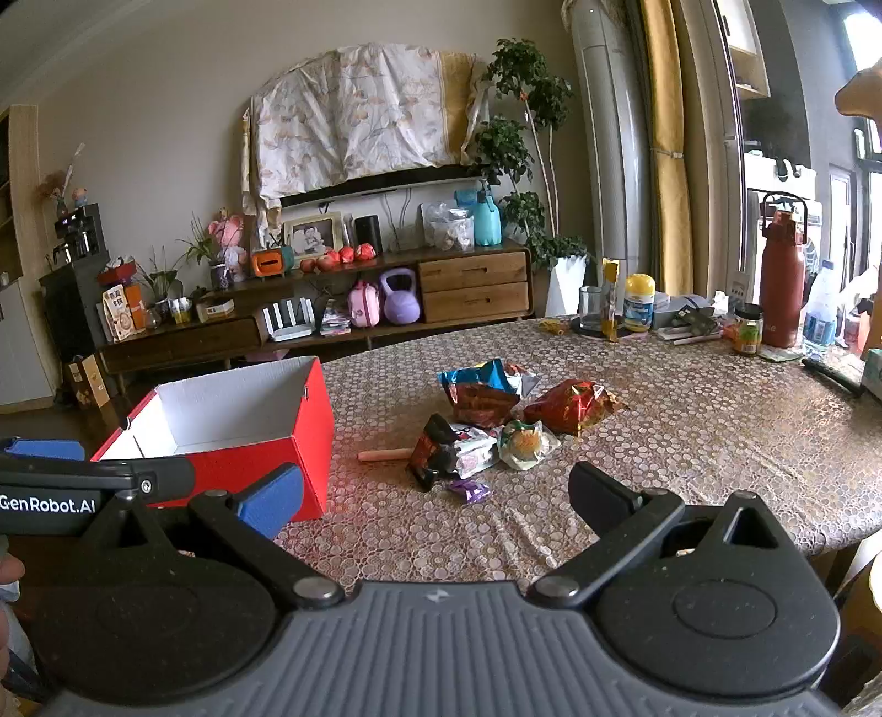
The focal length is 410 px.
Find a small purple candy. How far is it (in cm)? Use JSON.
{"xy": [473, 491], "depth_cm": 41.3}
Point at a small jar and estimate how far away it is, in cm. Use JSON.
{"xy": [748, 317], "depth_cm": 58.8}
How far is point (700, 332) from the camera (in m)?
0.706
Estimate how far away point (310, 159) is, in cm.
186.8
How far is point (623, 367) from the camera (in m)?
0.646
